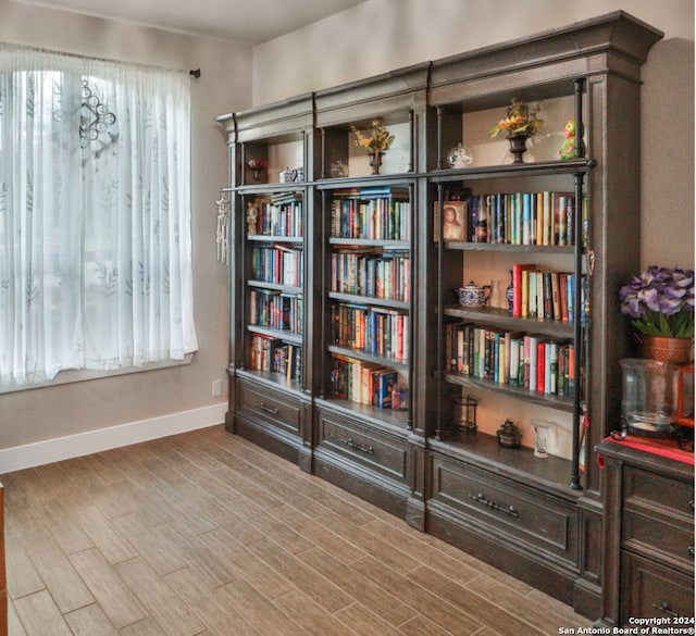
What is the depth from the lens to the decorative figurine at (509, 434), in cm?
295.9
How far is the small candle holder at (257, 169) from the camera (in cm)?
443.4
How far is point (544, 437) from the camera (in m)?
2.859
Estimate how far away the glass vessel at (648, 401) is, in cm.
225.0
